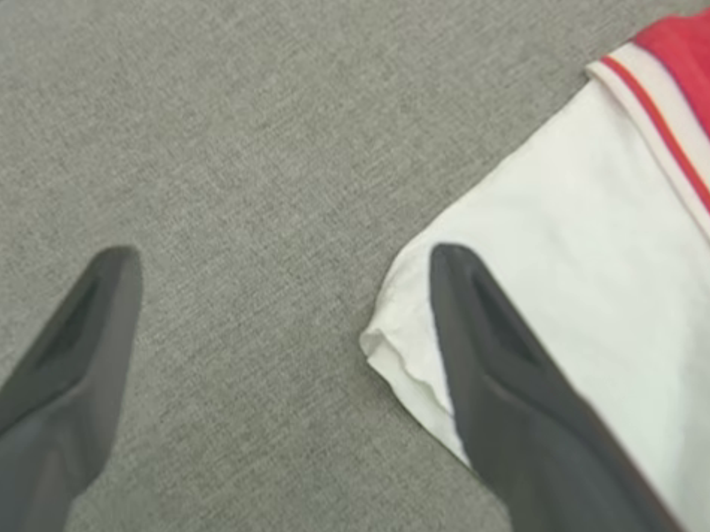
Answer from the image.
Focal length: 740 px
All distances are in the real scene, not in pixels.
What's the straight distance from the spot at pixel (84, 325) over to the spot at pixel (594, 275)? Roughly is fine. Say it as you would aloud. eighteen centimetres
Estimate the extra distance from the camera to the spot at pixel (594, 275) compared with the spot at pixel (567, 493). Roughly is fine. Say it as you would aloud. fifteen centimetres
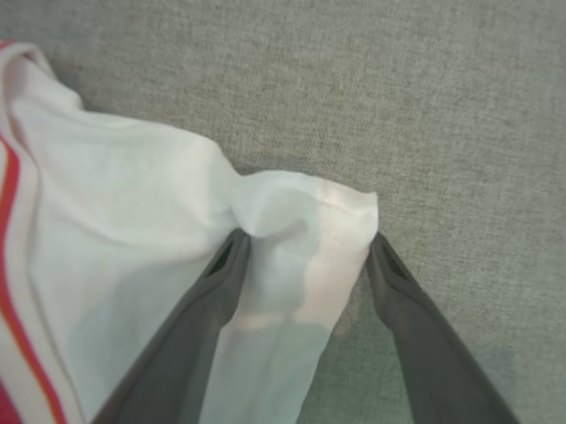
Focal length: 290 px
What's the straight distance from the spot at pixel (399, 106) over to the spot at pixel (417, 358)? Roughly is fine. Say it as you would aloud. eight centimetres
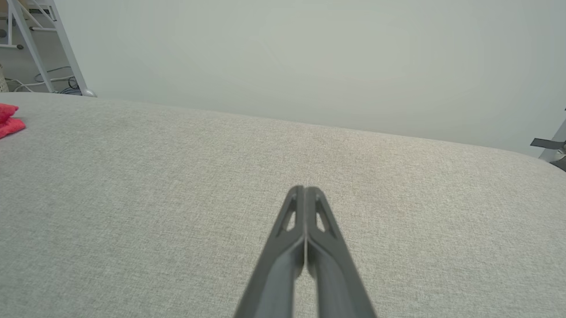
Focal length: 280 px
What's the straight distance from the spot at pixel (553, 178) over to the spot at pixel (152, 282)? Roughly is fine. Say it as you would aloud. fifty-two centimetres
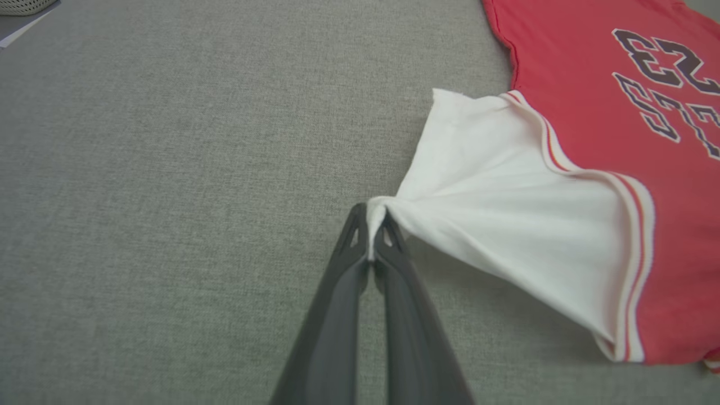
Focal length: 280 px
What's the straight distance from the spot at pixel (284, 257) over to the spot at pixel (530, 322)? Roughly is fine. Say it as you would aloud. twelve centimetres
